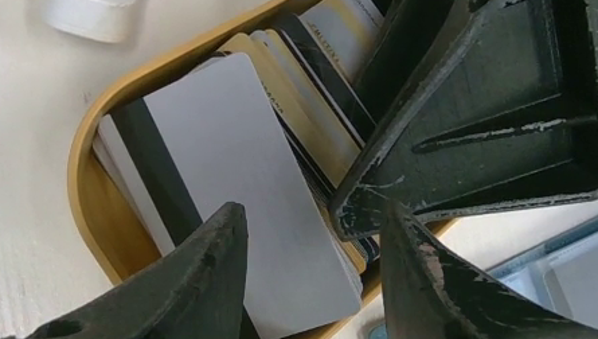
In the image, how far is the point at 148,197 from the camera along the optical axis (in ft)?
0.596

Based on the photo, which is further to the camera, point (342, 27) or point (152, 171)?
point (342, 27)

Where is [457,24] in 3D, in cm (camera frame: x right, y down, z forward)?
(4.1, -3.7, 14.5)

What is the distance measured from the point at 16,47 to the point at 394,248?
0.535 feet

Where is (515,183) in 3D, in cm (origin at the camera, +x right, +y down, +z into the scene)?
(6.2, 0.4, 16.5)

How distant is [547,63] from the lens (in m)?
0.153

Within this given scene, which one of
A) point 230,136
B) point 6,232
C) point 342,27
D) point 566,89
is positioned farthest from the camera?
point 342,27

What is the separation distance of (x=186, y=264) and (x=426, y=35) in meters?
0.128

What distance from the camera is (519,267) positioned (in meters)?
0.256

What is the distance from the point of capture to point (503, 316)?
77mm

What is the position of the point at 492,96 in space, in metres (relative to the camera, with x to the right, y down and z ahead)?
(0.053, -0.020, 0.157)

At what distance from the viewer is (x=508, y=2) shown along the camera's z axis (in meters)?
0.140

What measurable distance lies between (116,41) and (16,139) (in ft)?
0.160

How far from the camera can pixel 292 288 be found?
18.0 centimetres

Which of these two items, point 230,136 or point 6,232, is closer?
point 230,136

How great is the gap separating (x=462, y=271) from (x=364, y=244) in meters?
0.093

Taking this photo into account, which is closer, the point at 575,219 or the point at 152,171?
the point at 152,171

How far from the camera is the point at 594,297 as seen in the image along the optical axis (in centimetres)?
25.8

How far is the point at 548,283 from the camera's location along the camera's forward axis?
253 millimetres

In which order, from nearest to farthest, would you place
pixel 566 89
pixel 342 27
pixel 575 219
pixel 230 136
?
pixel 566 89
pixel 230 136
pixel 342 27
pixel 575 219

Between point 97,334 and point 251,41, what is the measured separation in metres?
0.135

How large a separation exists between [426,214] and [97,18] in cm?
12.5

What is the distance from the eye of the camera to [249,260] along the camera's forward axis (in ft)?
0.592
